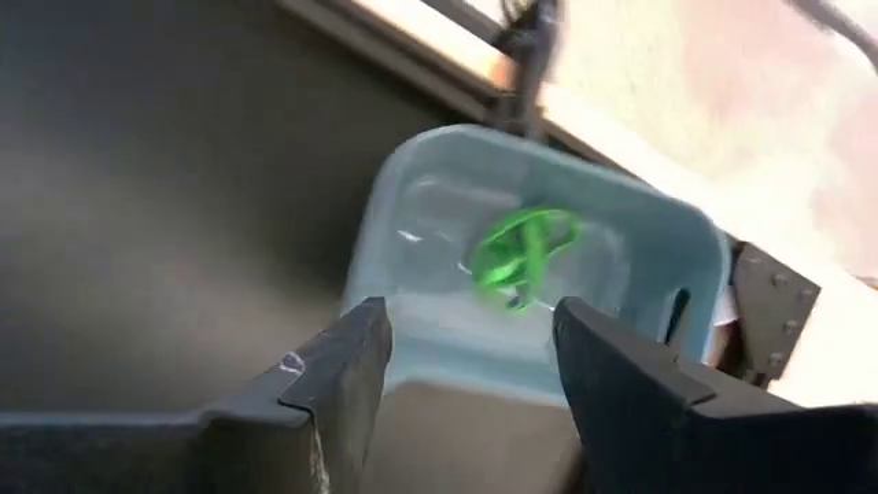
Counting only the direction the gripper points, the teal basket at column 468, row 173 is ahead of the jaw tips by 124 mm.
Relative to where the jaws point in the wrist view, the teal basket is 13 mm up.
